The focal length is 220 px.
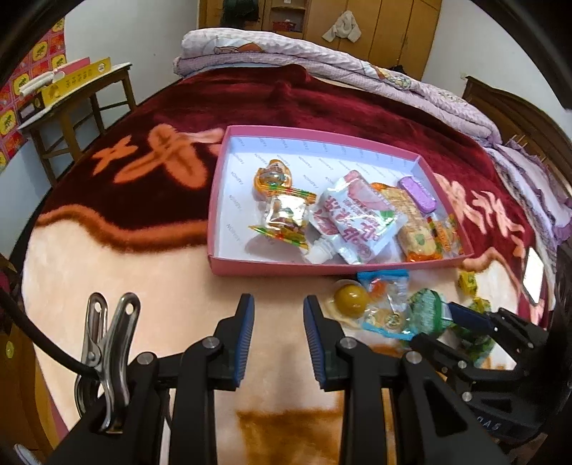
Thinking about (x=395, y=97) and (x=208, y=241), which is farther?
(x=395, y=97)

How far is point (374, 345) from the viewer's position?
151mm

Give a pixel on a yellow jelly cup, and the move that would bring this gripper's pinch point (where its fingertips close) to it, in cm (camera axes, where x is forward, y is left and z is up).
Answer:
[351, 300], offset (2.4, -5.6, -0.8)

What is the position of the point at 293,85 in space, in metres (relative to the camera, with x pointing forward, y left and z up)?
(0.479, -0.045, 0.430)

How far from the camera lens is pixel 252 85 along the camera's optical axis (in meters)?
0.47

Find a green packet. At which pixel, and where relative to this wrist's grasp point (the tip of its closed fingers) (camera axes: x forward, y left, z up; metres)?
[427, 313], offset (0.009, -0.122, -0.021)

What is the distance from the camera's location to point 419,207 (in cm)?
22.0

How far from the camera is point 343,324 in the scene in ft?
0.52

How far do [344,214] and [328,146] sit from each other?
0.12 m

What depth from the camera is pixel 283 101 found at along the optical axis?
38.5 centimetres

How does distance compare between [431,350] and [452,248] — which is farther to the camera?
[452,248]

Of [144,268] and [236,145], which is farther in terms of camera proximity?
[236,145]

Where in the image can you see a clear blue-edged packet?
(386, 308)

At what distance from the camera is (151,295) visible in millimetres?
151

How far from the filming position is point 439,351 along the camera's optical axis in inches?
4.15

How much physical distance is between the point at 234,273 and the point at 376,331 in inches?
4.71

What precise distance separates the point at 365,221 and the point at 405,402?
14.5 cm

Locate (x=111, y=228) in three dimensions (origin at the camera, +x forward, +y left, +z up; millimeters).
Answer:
(176, 169, 17)

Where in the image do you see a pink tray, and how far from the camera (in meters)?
(272,267), 0.149 meters

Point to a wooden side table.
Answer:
(72, 93)

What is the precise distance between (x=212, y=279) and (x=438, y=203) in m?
0.29

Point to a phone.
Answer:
(533, 279)

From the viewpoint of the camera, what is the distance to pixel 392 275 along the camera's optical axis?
0.17 meters
